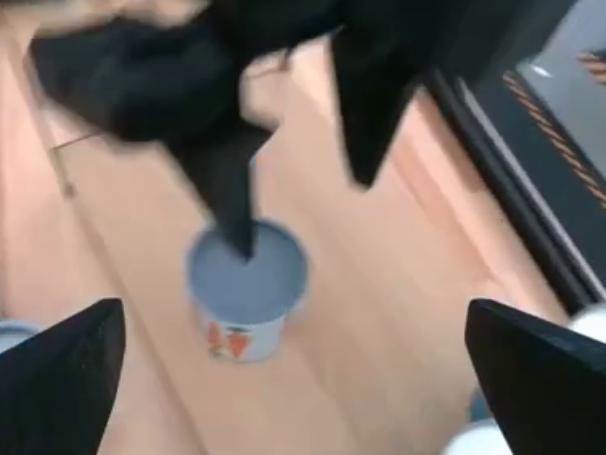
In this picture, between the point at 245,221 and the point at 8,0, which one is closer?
the point at 245,221

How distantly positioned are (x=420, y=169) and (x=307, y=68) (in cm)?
15.3

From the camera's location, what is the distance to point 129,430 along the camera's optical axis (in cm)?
31.2

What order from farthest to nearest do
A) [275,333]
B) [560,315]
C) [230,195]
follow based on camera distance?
[560,315] → [275,333] → [230,195]

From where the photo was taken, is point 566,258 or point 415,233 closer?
point 415,233

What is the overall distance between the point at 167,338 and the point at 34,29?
1.241 ft

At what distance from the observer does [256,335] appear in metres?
0.271

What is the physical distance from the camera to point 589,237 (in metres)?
1.558

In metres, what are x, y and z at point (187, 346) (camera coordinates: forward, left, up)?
(0.301, 0.068, -0.070)

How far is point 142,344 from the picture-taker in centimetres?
34.1

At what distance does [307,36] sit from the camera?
0.567ft

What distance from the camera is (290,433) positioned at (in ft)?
0.933

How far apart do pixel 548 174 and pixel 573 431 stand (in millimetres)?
1766

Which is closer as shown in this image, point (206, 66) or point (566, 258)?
point (206, 66)

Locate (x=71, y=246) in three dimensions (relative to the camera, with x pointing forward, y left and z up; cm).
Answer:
(37.3, 17.2, -1.4)

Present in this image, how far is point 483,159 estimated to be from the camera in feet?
1.510

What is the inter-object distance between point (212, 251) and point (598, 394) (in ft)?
0.726

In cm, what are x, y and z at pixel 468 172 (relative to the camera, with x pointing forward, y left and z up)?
(46.7, -14.2, 4.7)

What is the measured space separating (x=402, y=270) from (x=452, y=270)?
0.034 m

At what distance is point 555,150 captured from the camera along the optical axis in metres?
1.750

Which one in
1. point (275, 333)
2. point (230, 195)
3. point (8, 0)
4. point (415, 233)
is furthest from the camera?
point (8, 0)

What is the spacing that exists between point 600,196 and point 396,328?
1.584m

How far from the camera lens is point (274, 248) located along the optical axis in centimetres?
28.5
